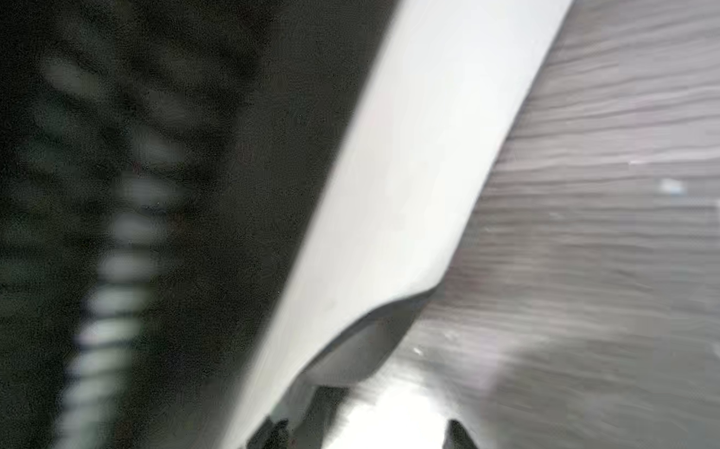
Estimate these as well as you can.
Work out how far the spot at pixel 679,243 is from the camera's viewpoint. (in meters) 0.085 metres
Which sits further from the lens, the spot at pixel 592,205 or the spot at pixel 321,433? the spot at pixel 321,433
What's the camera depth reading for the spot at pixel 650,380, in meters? 0.086 metres
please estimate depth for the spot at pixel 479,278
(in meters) 0.111 metres
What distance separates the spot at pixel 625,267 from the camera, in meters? 0.091 metres
